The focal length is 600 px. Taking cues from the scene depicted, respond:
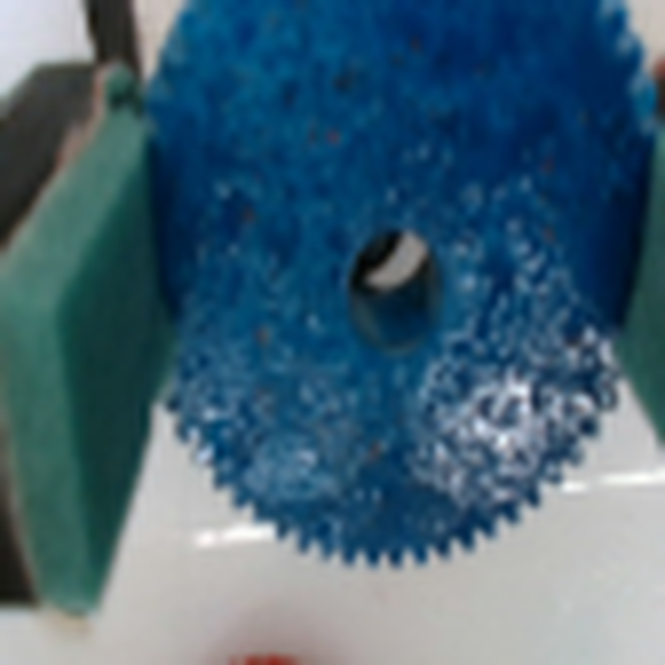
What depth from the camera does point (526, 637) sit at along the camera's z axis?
346 mm

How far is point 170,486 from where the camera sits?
323 millimetres

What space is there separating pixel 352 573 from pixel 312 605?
0.033m

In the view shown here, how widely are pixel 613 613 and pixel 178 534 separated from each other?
27.8 cm

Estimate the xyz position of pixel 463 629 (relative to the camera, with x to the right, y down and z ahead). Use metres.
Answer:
(0.078, 0.183, 0.340)

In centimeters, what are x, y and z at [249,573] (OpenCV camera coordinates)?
(-5.1, 14.3, 33.7)

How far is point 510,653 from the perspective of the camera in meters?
0.348

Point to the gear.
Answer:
(391, 288)

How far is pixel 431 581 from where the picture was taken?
332 millimetres

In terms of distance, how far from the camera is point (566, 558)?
331 millimetres

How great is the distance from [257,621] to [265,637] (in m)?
0.013

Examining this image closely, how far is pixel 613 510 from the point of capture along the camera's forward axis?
32.2cm

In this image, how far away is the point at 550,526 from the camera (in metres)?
0.324

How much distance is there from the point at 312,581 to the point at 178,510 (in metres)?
0.089

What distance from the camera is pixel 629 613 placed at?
344mm
